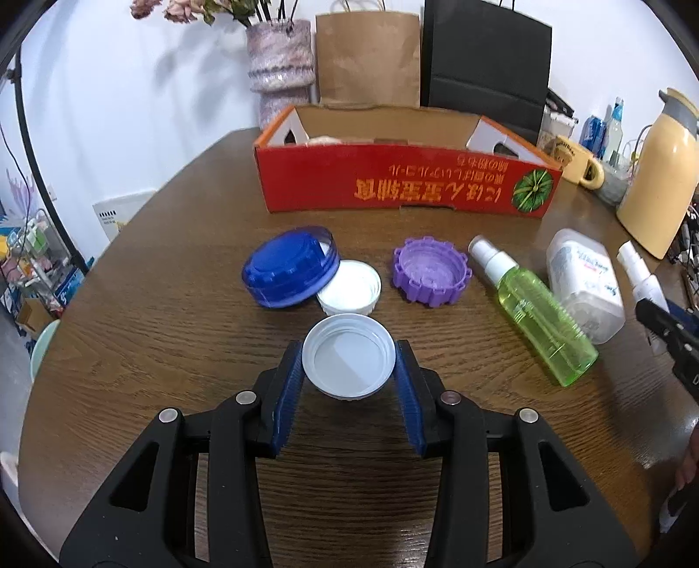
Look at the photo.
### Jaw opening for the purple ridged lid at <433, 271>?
5.3 centimetres

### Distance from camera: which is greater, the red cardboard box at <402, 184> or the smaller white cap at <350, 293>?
The red cardboard box

